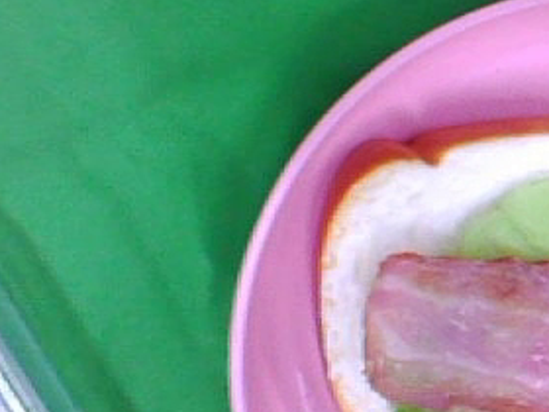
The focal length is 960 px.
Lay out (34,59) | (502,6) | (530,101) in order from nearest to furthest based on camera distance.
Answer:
(502,6), (530,101), (34,59)

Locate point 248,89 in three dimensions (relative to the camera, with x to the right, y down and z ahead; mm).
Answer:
(-8, -34, 287)

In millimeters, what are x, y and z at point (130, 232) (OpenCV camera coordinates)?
(-43, 7, 299)

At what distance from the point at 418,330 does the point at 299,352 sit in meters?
0.040

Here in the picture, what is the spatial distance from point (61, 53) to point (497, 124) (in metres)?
0.129

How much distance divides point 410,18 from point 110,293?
0.398 ft

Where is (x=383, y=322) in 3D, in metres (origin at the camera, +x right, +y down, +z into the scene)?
(0.029, 0.031, 0.265)

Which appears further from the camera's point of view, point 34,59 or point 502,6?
point 34,59

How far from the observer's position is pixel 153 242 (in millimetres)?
299

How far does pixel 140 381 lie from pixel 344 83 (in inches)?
4.26

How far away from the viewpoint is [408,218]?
0.264 meters

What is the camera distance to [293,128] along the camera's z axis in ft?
0.945

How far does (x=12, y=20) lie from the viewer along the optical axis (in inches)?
11.41

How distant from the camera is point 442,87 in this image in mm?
265

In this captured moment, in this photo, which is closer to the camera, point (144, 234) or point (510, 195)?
point (510, 195)

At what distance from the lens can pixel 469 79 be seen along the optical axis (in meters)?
0.265

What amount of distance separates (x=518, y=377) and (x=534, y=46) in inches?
3.53

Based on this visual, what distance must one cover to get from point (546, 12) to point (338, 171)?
7.1cm

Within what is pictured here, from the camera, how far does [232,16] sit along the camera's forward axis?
0.283 metres

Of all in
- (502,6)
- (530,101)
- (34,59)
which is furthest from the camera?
(34,59)

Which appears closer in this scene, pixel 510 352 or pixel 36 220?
pixel 510 352

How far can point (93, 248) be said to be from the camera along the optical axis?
0.985 feet

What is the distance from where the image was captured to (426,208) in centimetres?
26.3
